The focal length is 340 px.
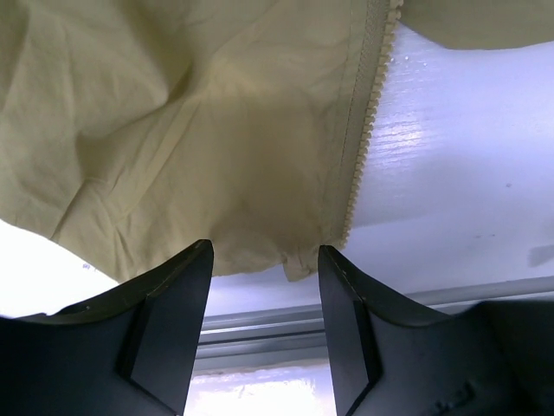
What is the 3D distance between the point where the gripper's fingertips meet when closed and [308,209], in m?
0.027

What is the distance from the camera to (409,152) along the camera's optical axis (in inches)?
5.53

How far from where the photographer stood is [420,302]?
0.187 metres

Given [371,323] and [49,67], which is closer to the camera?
[371,323]

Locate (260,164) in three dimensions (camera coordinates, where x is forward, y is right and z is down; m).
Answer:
(0.139, -0.007, -0.019)

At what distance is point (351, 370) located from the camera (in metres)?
0.083

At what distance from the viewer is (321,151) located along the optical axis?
0.447 ft

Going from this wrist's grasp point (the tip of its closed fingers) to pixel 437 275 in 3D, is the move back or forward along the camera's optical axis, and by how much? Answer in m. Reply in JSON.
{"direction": "forward", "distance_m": 0.028}

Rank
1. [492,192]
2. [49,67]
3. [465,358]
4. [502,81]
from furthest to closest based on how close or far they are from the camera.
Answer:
1. [492,192]
2. [502,81]
3. [49,67]
4. [465,358]

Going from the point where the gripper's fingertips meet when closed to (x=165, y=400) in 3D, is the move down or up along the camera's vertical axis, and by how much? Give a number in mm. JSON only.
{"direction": "down", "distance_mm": 36}

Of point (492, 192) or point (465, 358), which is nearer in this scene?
point (465, 358)

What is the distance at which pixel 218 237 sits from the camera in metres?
0.157

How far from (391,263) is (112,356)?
14.1 centimetres

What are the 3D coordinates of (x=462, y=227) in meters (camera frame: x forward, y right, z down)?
(0.162, 0.089, 0.008)

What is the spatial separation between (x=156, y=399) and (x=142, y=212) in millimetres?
82

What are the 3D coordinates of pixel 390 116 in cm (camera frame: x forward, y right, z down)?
(13.3, 4.5, -3.7)

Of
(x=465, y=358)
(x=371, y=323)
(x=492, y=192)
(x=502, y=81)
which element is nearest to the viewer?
(x=465, y=358)

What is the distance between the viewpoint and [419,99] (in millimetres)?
129

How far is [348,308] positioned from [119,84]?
0.322ft

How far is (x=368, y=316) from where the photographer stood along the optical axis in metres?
0.072

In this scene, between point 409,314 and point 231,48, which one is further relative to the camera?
point 231,48

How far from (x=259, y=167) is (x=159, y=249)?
6.1 cm

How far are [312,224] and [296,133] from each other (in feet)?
0.145

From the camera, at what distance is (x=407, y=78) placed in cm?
12.5

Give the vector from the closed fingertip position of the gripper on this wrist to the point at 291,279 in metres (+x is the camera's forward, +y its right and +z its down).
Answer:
(0.026, 0.013, 0.018)

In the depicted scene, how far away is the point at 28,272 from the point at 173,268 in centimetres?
11.2

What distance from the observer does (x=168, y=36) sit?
10.8 cm
